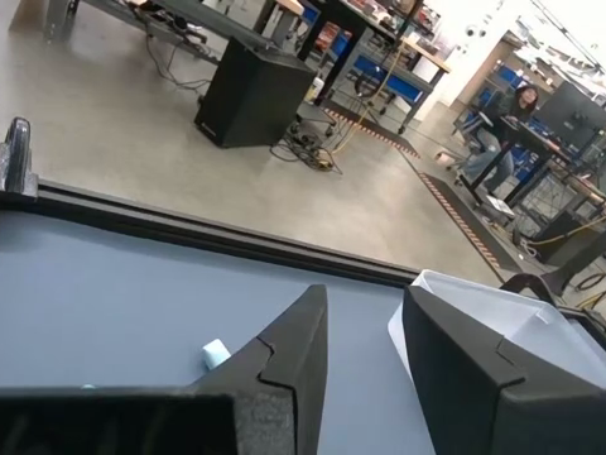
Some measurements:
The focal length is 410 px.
Depth reading at point <314, 297>?
[A] 0.8 ft
[B] 0.5 ft
[C] 0.3 ft
C
How far apart, point to point, are point <119, 188> and point <494, 264>?
[A] 4.6 ft
[B] 9.4 ft
B
Let me know the depth of point <150, 89>.
[A] 8.2 ft
[B] 15.2 ft
[C] 4.4 ft
A
closest to cam between point <179, 181> and point <413, 224>?
[A] point <413, 224>
[B] point <179, 181>
B
How far does the camera sit from point <119, 188>?
[A] 5.6 ft
[B] 2.9 ft
A
Which has the larger depth value, point <494, 264> or point <582, 164>?
[A] point <494, 264>
[B] point <582, 164>
B
What is the direct line distance between point <582, 164> and point <150, 89>?
[A] 7.4 ft
[B] 13.4 ft
[C] 4.1 ft
[D] 2.2 ft
B
